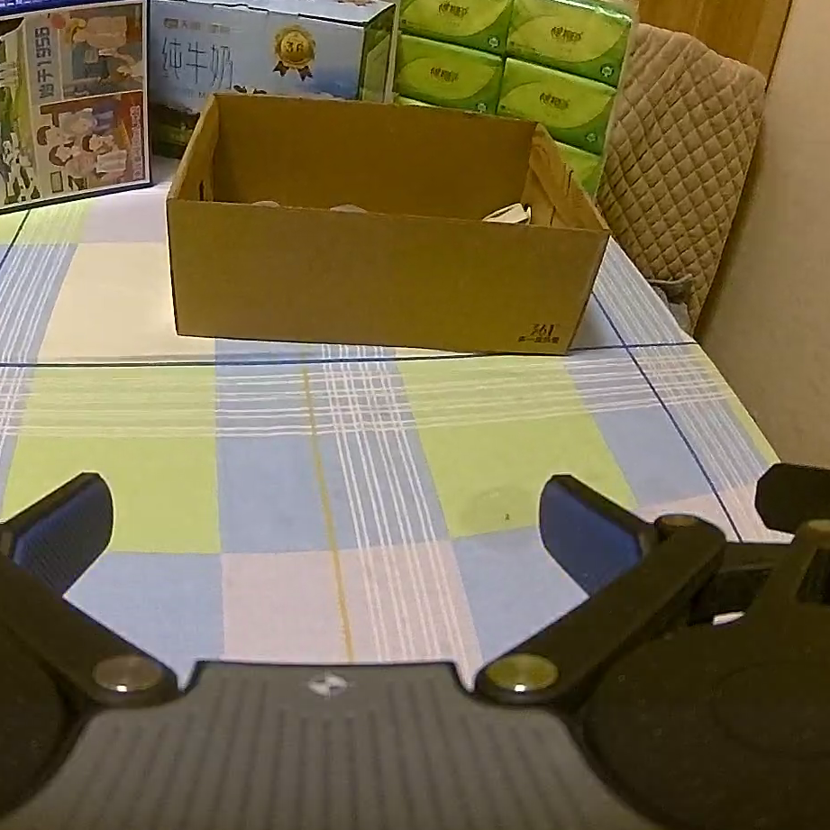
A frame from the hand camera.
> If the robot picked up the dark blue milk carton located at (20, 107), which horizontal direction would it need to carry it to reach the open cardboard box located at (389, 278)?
right
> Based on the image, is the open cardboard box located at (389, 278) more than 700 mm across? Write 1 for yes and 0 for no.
0
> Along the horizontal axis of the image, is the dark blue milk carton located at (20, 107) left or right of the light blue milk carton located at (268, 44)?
left
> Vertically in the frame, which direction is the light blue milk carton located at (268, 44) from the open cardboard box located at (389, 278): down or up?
up
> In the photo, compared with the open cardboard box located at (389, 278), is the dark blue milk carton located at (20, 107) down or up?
up
